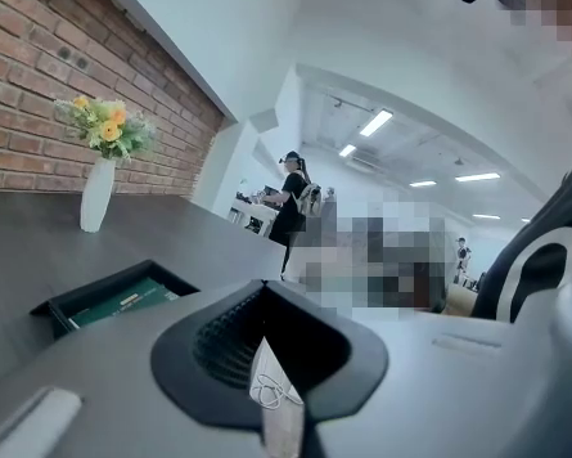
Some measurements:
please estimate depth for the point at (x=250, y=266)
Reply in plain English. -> The distance between the lens and the point at (x=250, y=266) is 28.0 inches.
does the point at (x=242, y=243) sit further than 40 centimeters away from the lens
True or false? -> true
